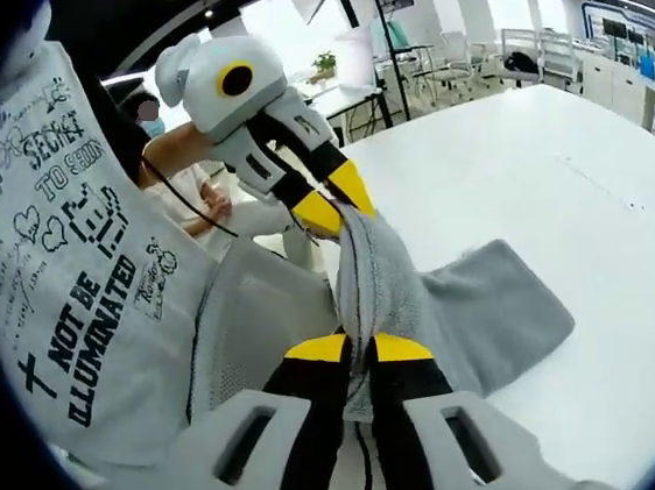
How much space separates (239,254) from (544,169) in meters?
0.60

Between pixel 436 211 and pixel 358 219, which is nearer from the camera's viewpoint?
pixel 358 219

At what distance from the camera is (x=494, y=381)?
0.20 m

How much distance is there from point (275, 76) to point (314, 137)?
0.190 ft

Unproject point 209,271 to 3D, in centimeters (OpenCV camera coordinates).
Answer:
(-14.2, 3.4, 27.2)

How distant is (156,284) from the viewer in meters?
0.19

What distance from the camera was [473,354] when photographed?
0.775 feet

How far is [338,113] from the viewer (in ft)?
2.38

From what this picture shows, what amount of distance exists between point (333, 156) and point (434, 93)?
11.535ft

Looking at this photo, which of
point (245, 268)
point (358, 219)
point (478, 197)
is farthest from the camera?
point (478, 197)

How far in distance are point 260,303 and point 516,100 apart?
3.369 ft

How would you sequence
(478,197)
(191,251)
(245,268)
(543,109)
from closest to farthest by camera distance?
(191,251) → (245,268) → (478,197) → (543,109)

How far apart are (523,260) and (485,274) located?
0.224 ft

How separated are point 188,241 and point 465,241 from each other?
1.287ft

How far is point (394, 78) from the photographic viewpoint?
5.801 feet

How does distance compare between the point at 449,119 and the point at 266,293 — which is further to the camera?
the point at 449,119

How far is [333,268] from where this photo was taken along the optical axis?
0.42 metres

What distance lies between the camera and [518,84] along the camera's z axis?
5.287 ft

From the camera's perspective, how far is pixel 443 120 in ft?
2.15

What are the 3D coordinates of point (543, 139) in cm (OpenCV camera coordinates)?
(55.6, -26.7, 41.4)

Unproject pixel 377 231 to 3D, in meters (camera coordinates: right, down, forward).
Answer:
(0.029, -0.008, 0.145)

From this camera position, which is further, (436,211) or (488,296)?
(436,211)

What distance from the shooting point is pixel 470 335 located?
0.25 metres
